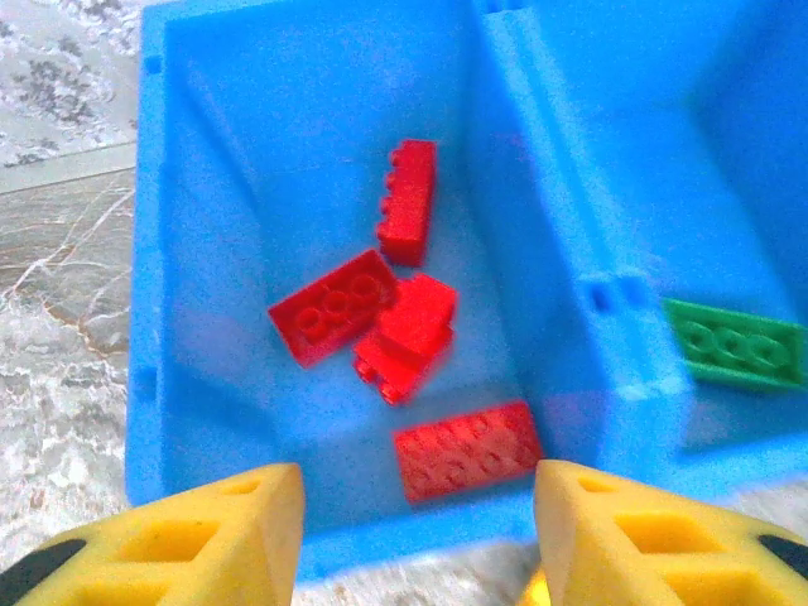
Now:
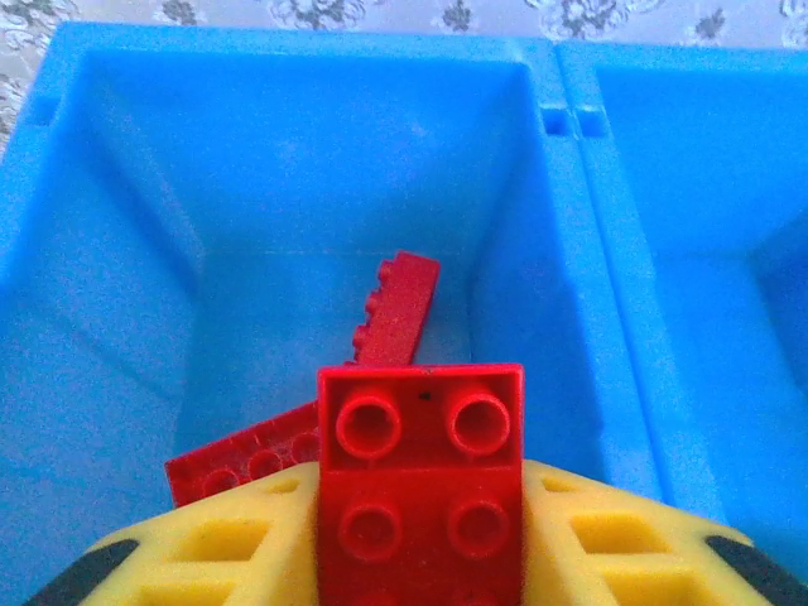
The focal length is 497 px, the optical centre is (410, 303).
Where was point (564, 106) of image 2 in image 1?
out of view
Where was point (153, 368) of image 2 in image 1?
[244, 251]
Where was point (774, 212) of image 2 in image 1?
[694, 55]
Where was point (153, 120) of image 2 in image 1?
[214, 67]
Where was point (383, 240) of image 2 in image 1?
[390, 140]
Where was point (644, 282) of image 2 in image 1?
[560, 89]
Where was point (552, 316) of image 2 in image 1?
[508, 131]
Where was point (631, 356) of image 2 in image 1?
[555, 132]
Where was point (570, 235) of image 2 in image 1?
[508, 71]
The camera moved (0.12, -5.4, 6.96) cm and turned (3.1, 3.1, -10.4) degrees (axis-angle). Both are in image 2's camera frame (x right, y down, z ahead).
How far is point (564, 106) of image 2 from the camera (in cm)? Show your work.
Same point in image 1: out of view, so can't triangulate
Depth by eye ≈ 14.5 cm
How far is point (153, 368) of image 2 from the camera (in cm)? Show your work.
Same point in image 1: (244, 251)
Lens distortion: small
Without the rotation = (244, 251) rotated by (-3.1, -3.1, 10.4) degrees = (225, 245)
Shift in y = 245 - 368 = -123 px
Pixels from centre = 245 - 303 = -58 px
Depth = (focal length × move down - pixels from centre × move ahead) / shift = (497 × (-5.4) - (-58) × 6.96) / (-123) = (-2683.8 - (-403.68)) / (-123) = -2280.12 / (-123) = 18.5 cm
